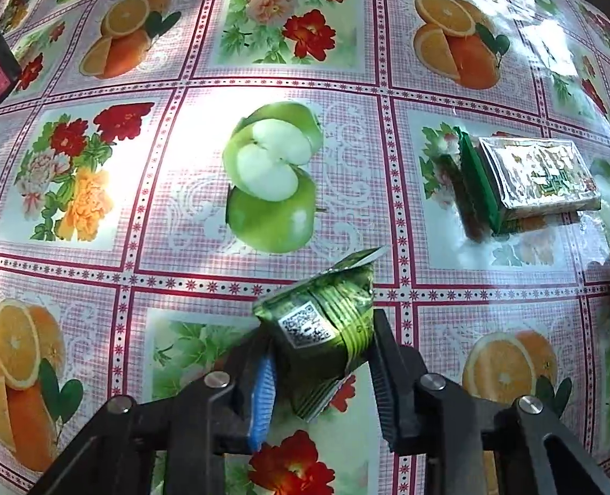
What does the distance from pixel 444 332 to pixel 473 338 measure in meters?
0.016

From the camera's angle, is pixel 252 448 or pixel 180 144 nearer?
pixel 252 448

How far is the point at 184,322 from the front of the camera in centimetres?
12.7

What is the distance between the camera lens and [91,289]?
0.421 feet

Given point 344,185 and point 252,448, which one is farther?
point 344,185

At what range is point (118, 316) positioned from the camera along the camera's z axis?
0.412 ft

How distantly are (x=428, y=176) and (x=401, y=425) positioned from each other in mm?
128

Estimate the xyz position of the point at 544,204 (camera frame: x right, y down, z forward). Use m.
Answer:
(0.128, -0.022, 0.141)

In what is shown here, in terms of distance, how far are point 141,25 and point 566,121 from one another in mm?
327

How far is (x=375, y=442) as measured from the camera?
116 millimetres

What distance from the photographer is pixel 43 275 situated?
0.128m

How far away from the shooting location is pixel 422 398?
0.073 meters

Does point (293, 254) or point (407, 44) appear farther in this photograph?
point (407, 44)

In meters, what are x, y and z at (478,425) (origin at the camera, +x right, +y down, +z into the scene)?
(0.038, 0.041, 0.059)

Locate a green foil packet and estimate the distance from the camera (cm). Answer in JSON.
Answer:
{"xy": [321, 329], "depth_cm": 9.5}

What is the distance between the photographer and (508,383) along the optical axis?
0.412 ft

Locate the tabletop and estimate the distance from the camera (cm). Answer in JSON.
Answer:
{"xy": [273, 109], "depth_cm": 16.6}

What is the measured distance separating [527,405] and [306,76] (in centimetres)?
18.9

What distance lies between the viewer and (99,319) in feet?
0.407
